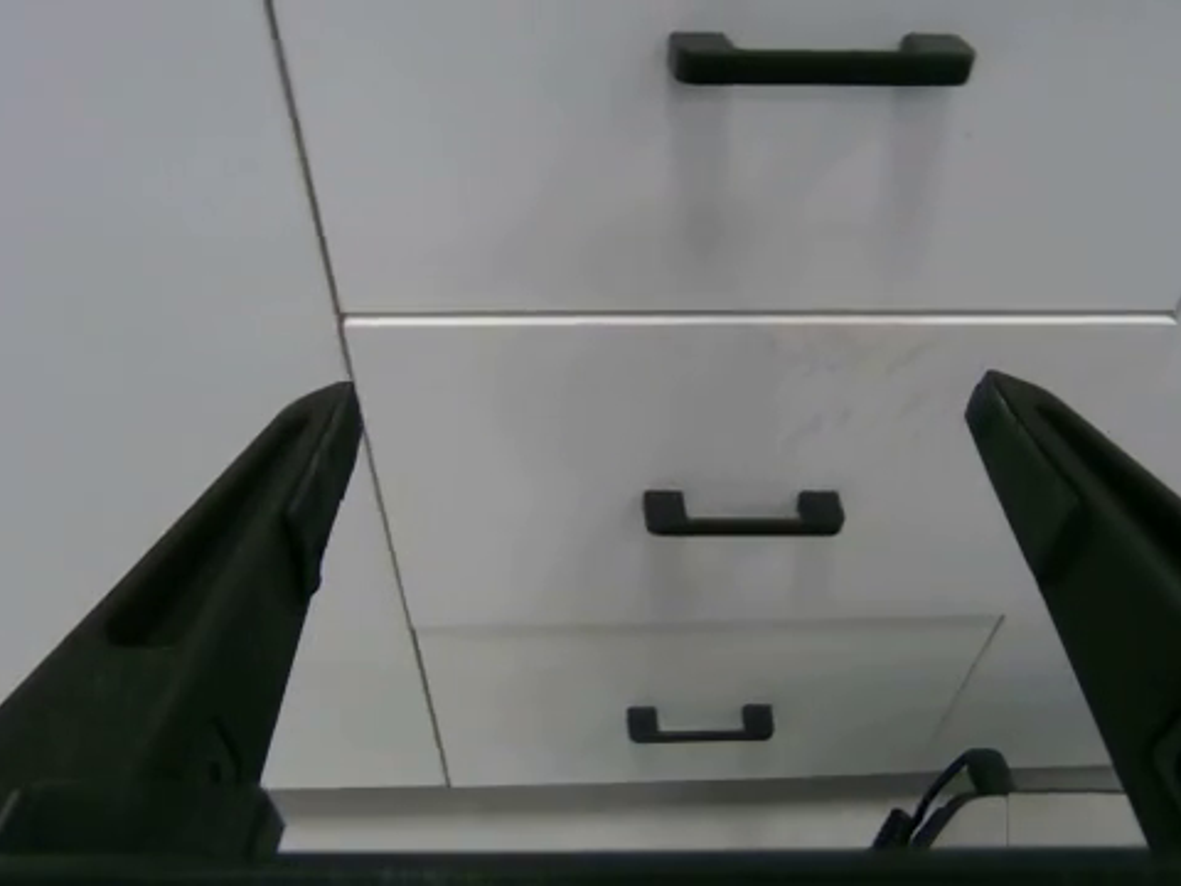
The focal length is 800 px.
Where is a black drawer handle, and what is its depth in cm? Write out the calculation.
Pixel: (709, 62)
Endpoints: (670, 59), (973, 59)
Apparent size = 973 - 670 = 303 px
Actual size ≈ 10.1 cm
Distance = focal length · actual size / apparent size = 800 · 10.1 / 303 = 26.7 cm
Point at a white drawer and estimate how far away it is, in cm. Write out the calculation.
Pixel: (535, 690)
Endpoints: (435, 708), (952, 696)
Apparent size = √((952 - 435)² + (708 - 696)²) = 517 px
Actual size ≈ 35.5 cm
Distance = focal length · actual size / apparent size = 800 · 35.5 / 517 = 54.9 cm
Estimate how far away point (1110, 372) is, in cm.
37.4
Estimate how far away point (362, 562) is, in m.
0.429
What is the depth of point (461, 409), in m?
0.365
